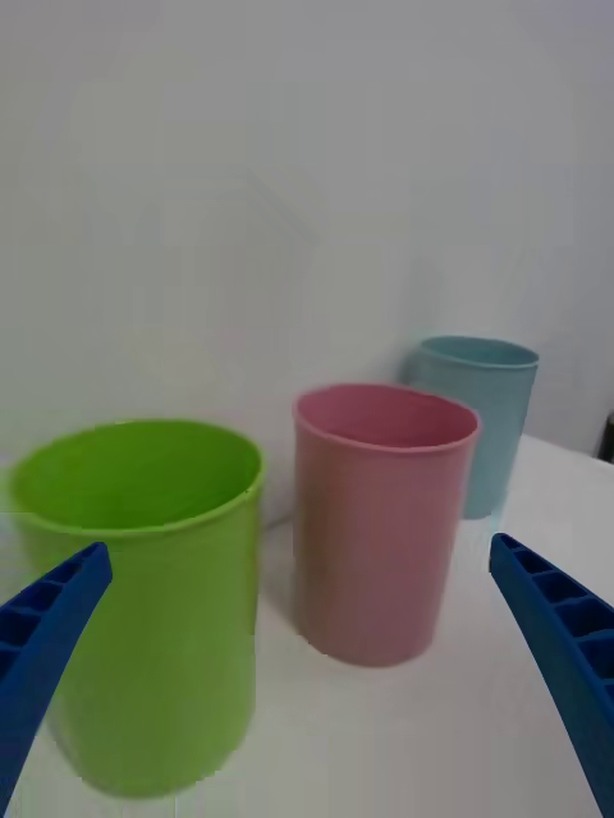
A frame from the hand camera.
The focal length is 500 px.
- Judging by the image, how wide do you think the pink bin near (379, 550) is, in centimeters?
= 14.4
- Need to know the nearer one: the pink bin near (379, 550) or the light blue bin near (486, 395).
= pink bin
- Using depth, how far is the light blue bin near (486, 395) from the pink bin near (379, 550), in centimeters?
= 31.1
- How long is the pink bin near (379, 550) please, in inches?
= 10.5
